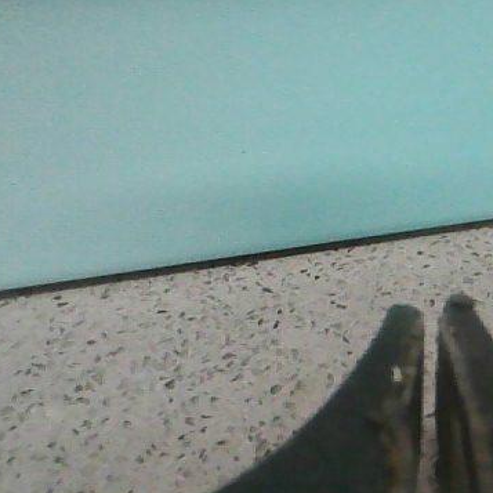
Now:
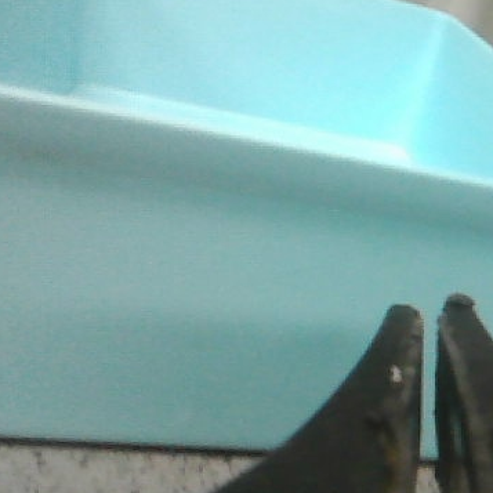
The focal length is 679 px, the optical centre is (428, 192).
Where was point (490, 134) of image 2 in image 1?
out of view
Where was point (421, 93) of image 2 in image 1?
out of view
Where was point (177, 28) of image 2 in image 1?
out of view
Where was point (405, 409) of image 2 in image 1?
on the gripper
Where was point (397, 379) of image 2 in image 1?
on the gripper
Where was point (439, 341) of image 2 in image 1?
on the gripper
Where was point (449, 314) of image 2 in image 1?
on the gripper
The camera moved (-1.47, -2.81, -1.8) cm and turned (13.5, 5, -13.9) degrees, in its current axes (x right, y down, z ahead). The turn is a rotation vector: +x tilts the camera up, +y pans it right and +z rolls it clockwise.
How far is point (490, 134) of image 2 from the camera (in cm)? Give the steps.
In image 1: out of view, so can't triangulate
Depth by eye ~ 34.6 cm
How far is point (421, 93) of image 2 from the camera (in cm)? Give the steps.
In image 1: out of view, so can't triangulate
Depth by eye ~ 46.3 cm
